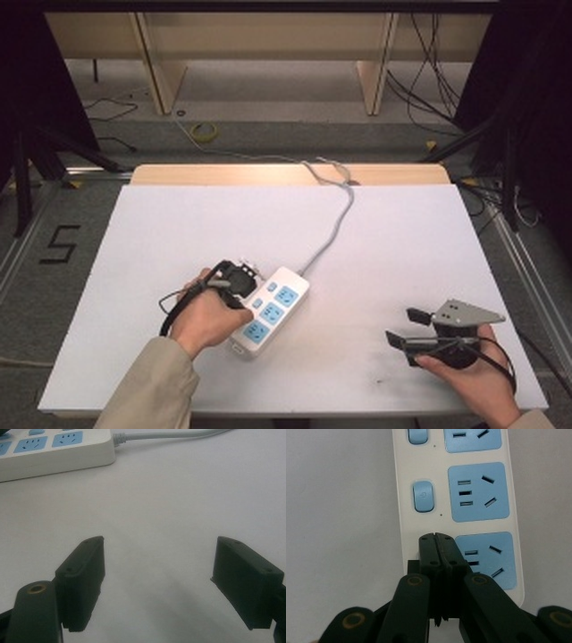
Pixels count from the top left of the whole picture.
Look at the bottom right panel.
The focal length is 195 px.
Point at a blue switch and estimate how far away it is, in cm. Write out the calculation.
Location: (423, 496)
Endpoints: (422, 481), (424, 511)
Span in the image = √((424 − 422)² + (511 − 481)²) = 30 px
Physical span ≈ 1.8 cm
Depth = focal length × physical span / span in the image = 195 × 1.8 / 30 = 11.7 cm
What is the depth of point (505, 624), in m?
0.052
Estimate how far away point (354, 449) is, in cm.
14.8
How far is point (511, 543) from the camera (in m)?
0.115
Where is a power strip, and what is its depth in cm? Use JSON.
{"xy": [461, 496], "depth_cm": 11.7}
